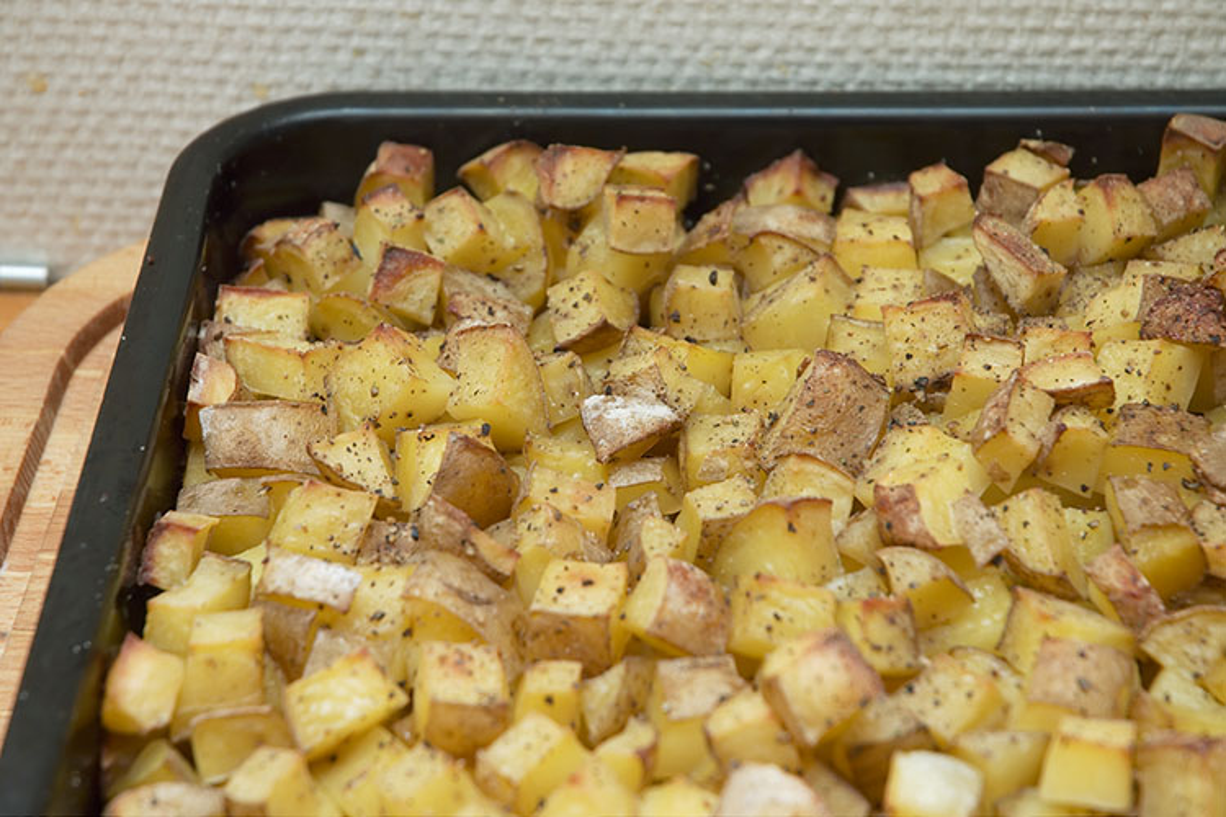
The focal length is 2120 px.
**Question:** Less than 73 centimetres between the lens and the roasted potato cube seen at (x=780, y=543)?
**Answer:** yes

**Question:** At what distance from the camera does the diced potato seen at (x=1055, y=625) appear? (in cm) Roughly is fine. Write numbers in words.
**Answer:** forty-four centimetres

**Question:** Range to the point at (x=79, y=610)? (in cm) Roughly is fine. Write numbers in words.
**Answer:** forty-four centimetres

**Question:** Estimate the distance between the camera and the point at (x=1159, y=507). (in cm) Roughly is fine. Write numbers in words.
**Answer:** forty-seven centimetres

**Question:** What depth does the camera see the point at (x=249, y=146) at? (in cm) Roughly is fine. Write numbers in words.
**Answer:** fifty-eight centimetres

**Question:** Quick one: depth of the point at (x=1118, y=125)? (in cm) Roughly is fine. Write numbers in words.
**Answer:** fifty-eight centimetres

